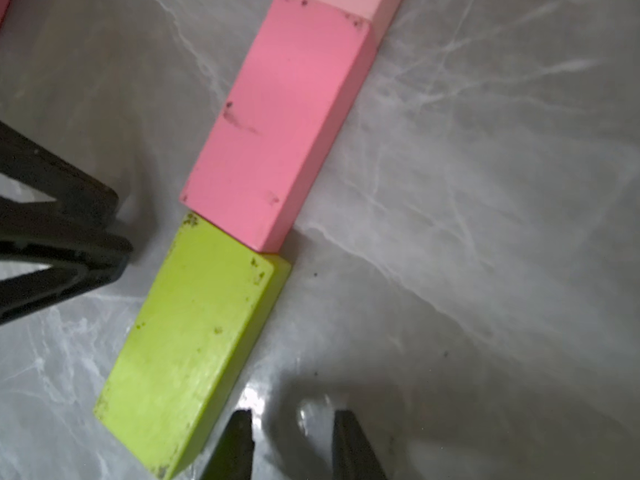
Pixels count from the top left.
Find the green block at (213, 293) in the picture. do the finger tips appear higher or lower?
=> lower
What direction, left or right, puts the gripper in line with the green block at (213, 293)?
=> left
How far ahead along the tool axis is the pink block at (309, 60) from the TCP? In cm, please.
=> 3.9 centimeters
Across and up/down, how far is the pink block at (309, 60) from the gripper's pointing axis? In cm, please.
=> right 0.3 centimeters, then up 7.9 centimeters
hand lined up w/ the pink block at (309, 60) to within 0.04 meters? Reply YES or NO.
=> NO
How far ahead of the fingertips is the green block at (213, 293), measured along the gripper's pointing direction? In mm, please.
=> 16 millimeters
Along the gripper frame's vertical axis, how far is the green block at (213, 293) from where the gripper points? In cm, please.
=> up 2.8 centimeters
